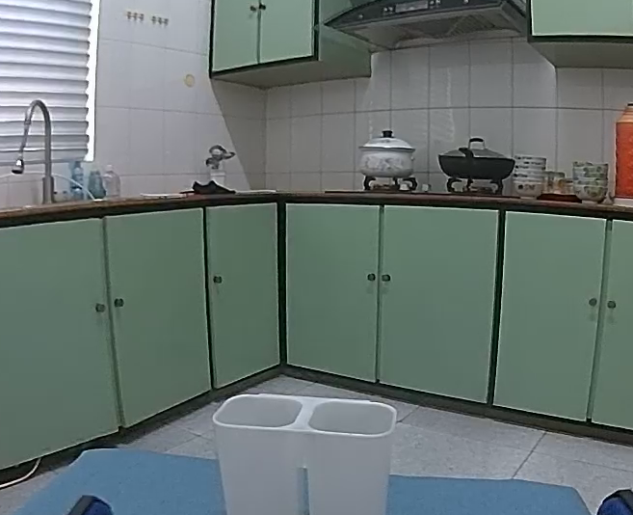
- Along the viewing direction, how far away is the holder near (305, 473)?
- 0.47 metres
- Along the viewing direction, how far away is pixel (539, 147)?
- 2.30 metres
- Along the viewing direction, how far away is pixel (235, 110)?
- 2.91 metres
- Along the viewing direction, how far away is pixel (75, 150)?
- 2.19 metres
